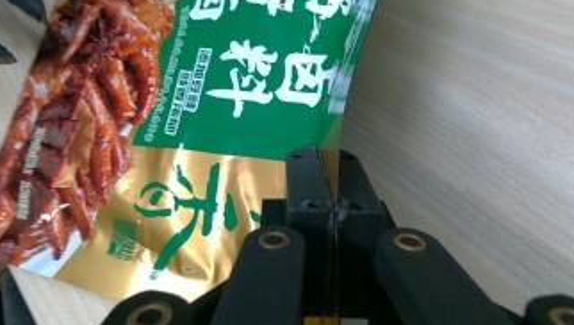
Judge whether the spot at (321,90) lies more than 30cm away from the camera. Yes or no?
no
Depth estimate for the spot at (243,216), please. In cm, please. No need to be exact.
14
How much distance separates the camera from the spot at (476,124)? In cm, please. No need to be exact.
12
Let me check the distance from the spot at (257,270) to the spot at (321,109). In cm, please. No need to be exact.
9
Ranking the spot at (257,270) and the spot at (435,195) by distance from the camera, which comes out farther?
spot at (435,195)
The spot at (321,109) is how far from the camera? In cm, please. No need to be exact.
14
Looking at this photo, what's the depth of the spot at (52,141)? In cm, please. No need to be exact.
17
